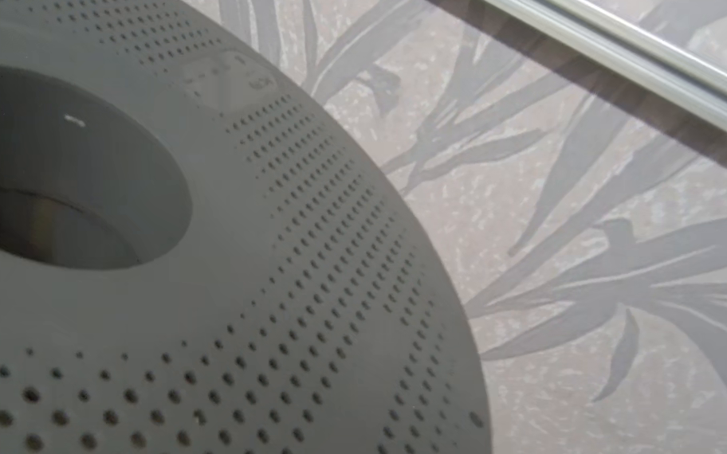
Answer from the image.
> Okay, point [639, 254] versus point [263, 206]: which one's closer to the camera?
point [263, 206]
> how far away is point [372, 107] from the camera in this shot
23.7 inches
> depth check: point [585, 182] beyond point [307, 221]?
yep
> From where this photo was taken, how far away is point [158, 60]?
5.7 inches
